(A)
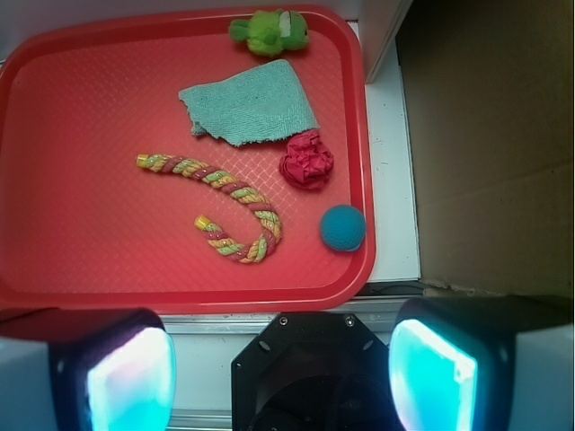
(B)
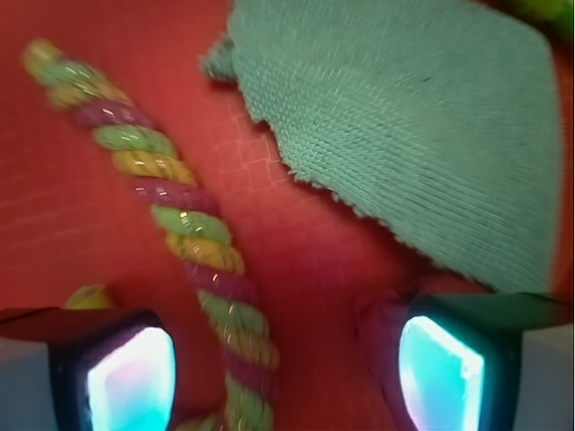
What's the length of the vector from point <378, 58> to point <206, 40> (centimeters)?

6.6 cm

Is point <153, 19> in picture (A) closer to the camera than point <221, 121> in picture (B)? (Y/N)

N

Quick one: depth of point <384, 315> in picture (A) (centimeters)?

29.1 cm

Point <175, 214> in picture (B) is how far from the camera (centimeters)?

10.6 cm

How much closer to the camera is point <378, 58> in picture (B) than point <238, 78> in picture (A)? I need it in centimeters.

19.9 cm

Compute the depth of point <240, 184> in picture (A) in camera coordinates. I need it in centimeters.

29.8 cm

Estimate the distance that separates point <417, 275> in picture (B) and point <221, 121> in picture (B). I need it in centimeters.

9.6 cm

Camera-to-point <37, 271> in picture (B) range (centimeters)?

11.6 cm

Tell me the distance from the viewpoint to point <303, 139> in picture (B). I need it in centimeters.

10.7 cm

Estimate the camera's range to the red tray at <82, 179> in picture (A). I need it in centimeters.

30.8 cm

